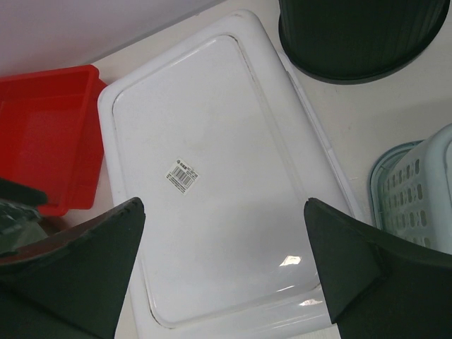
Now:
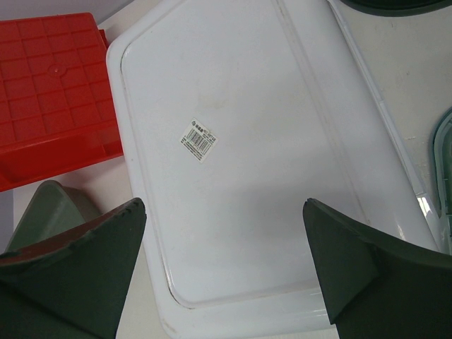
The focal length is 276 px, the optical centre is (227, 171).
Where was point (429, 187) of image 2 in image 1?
[369, 218]
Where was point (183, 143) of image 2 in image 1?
[168, 178]
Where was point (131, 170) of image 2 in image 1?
[117, 201]
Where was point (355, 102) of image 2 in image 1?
[309, 150]
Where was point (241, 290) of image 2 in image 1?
[218, 307]
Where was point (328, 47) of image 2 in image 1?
[288, 108]
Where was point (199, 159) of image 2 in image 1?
[182, 192]
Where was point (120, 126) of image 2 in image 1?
[108, 161]
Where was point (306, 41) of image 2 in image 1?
[272, 102]
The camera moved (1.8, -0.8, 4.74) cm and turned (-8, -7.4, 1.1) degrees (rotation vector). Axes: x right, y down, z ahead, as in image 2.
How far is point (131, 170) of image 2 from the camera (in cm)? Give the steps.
In image 1: (117, 201)
Lens distortion: small
Without the rotation = (117, 201) rotated by (8, 7.4, -1.1) degrees = (157, 164)
Disparity in x = 157 - 131 = 26 px
Pixels from centre = 157 - 227 = -70 px
Depth = (focal length * move right - pixels from centre * move ahead) / disparity = (276 * 1.8 - (-70) * 4.74) / 26 = (496.8 - (-331.8)) / 26 = 828.6 / 26 = 31.9 cm
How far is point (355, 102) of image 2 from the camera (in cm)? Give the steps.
In image 1: (309, 150)
Lens distortion: small
Without the rotation = (309, 150) rotated by (8, 7.4, -1.1) degrees = (351, 106)
Disparity in x = 351 - 355 = -4 px, too small to triangulate
Depth by eye: about 20.6 cm
